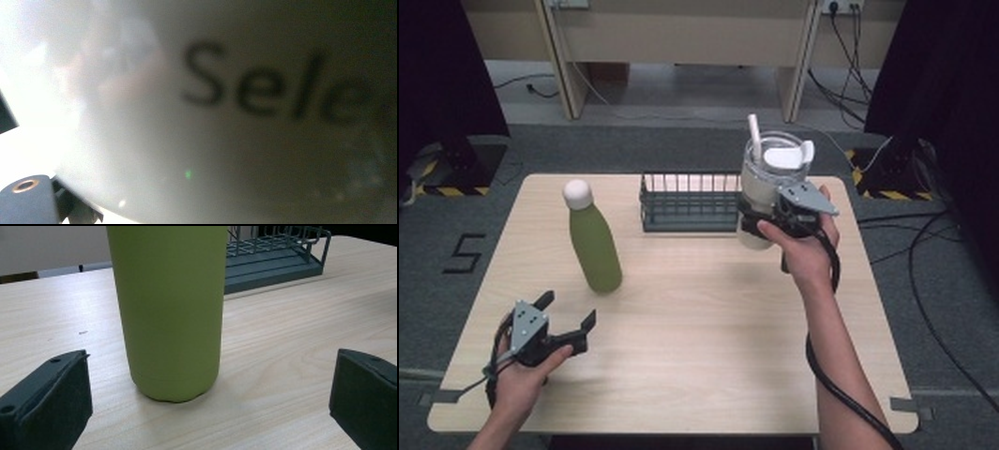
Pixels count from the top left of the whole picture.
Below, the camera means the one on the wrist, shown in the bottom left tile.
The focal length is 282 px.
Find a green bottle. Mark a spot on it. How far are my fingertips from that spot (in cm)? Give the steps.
Where the fingertips would meet: at (212, 359), depth ~ 11.4 cm
Green bottle: at (169, 291), depth ~ 15.8 cm
Forward = object depth - fingertip depth = 15.8 - 11.4 = 4.4 cm
Right of the fingertips ~ -2.0 cm
Down from the fingertips ~ -3.6 cm
Total distance = sqrt(forward**2 + right**2 + down**2) = sqrt(4.4**2 + (-2.0)**2 + (-3.6)**2) = 6.0 cm
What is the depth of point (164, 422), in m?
0.190
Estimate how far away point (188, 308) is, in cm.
16.6
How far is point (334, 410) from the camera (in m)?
0.096
